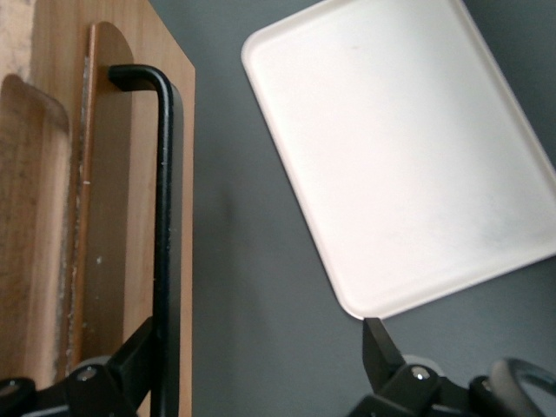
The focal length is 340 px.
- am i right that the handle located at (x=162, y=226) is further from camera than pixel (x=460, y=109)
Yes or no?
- No.
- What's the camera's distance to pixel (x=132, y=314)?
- ~16.4 cm.
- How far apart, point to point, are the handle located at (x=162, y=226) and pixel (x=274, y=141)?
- ~29.9 cm.
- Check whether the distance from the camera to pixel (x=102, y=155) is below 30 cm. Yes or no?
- Yes.
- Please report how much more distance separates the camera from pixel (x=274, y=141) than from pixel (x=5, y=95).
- ~29.9 cm.
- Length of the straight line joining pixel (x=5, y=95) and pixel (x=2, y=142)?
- ~1.8 cm.
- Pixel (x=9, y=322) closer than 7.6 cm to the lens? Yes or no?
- No.
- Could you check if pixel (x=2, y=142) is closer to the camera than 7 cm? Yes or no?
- No.
